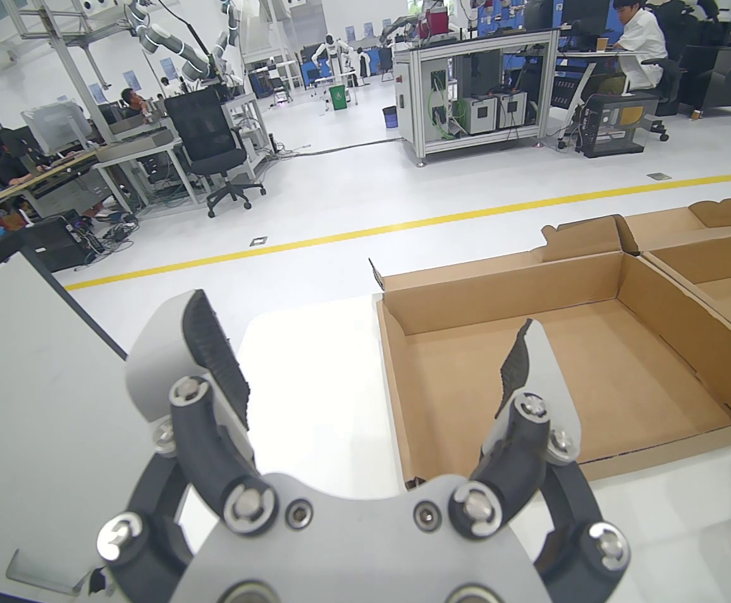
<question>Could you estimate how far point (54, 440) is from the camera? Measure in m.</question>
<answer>0.401 m.</answer>
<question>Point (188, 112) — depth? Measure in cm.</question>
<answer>270.4 cm.</answer>
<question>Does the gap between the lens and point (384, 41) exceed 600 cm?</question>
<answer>No.</answer>
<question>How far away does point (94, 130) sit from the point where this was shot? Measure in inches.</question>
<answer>133.6 in.</answer>
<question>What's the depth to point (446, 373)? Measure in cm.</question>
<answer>34.9 cm.</answer>
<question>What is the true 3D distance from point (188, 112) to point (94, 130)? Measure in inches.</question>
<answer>70.3 in.</answer>
